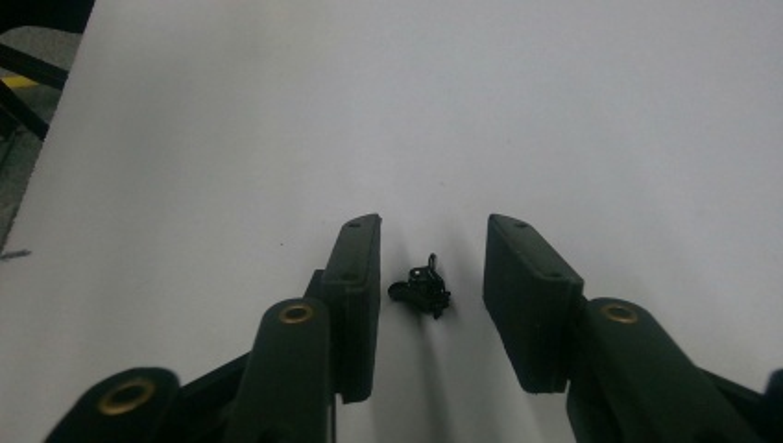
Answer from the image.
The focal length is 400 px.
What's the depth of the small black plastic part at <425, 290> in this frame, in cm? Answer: roughly 11.0 cm
